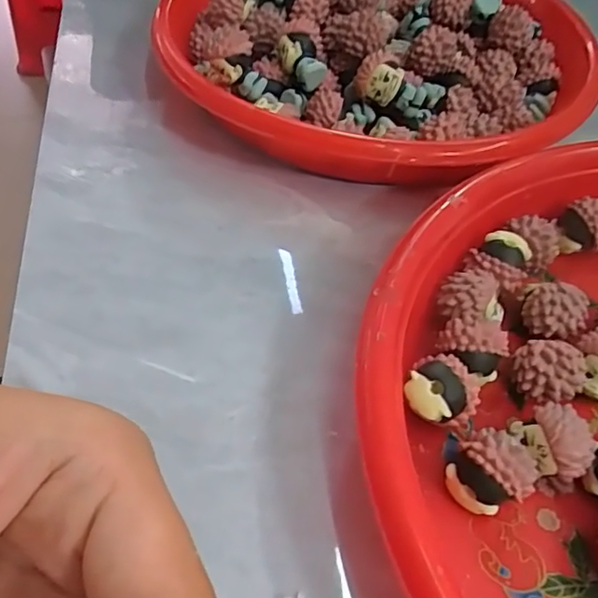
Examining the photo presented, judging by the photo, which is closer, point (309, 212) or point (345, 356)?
point (345, 356)

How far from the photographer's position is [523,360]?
16.8 centimetres

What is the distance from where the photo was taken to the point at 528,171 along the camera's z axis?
0.687ft

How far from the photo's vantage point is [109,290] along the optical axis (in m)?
0.19

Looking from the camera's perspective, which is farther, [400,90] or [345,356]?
[400,90]

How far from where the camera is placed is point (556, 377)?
16.4 cm

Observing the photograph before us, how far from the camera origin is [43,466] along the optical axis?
0.10 metres

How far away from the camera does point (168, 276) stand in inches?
7.81

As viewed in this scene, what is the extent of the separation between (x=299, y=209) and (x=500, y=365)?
0.10m

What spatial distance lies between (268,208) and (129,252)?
0.06 metres

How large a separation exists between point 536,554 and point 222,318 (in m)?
0.11

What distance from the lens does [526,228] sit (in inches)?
7.84

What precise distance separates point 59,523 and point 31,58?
6.434 feet

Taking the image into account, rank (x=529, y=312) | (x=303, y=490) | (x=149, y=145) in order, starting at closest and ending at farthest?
(x=303, y=490), (x=529, y=312), (x=149, y=145)

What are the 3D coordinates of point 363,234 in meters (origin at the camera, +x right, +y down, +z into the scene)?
(0.024, -0.025, 0.219)

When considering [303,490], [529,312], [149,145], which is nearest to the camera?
[303,490]

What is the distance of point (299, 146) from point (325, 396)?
9.8cm

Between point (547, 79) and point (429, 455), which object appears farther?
point (547, 79)

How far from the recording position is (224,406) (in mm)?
168

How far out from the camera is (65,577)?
96 millimetres

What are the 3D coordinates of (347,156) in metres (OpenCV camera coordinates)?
(0.018, -0.054, 0.217)

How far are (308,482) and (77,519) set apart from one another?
0.247ft

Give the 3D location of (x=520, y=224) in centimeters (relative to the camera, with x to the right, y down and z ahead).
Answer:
(7.6, -2.5, 20.0)
